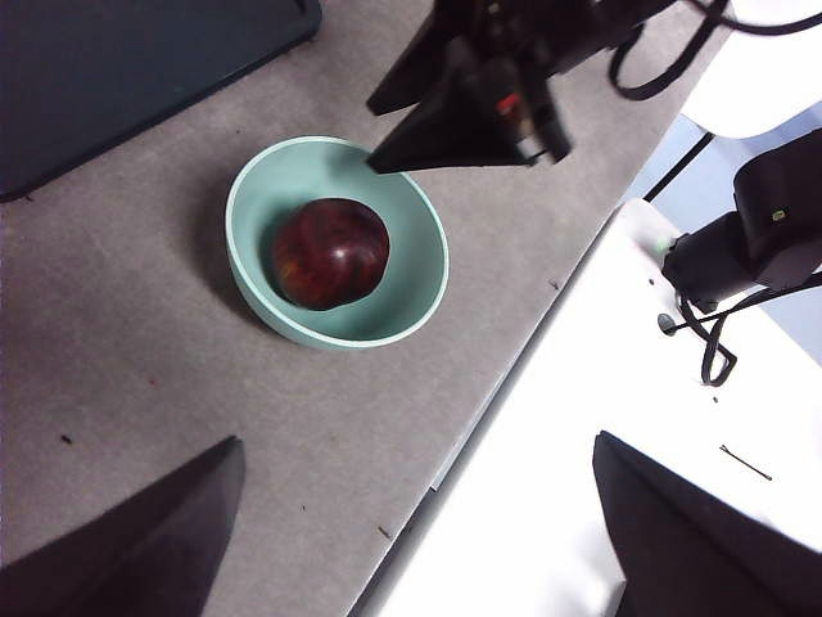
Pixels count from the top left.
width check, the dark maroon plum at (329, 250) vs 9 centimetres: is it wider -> no
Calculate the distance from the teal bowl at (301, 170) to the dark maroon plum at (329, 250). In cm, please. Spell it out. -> six centimetres
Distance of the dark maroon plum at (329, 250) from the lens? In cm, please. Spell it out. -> twenty-nine centimetres
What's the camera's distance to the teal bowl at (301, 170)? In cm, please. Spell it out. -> thirty-two centimetres
